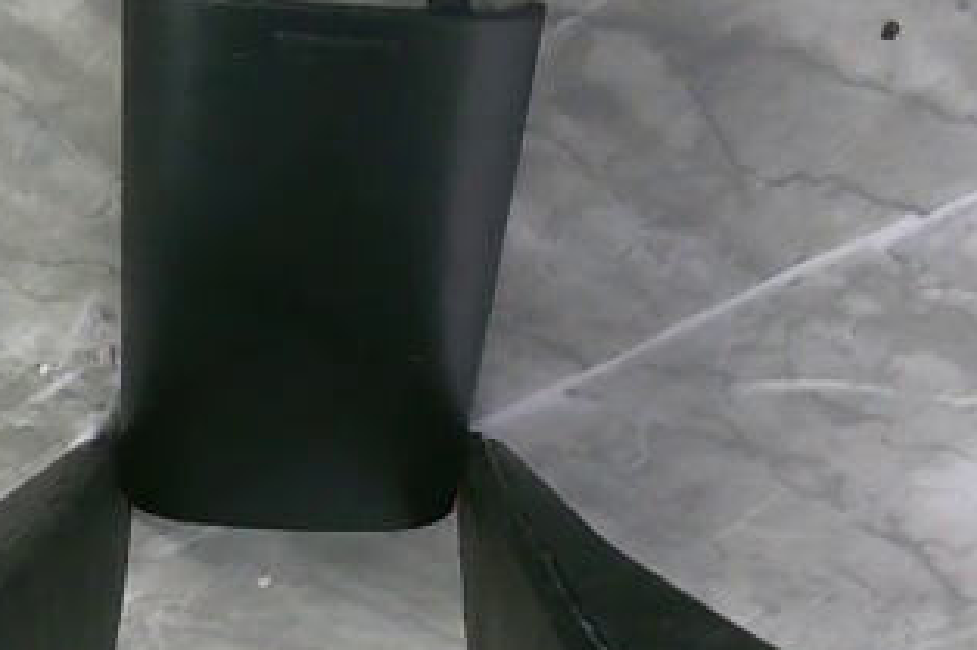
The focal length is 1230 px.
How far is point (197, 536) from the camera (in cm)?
15.9
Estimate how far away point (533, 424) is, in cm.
14.9
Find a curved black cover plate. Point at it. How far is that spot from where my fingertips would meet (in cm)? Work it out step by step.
Where the fingertips would meet: pixel (286, 459), depth ≈ 14.9 cm
Curved black cover plate: pixel (318, 150), depth ≈ 11.7 cm
Ahead = object depth - fingertip depth = 11.7 - 14.9 = -3.2 cm
Right of the fingertips ≈ 0.4 cm
Down from the fingertips ≈ -3.3 cm
Total distance = sqrt(ahead^2 + right^2 + down^2) = sqrt((-3.2)^2 + 0.4^2 + (-3.3)^2) = 4.6 cm
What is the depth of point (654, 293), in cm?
13.8
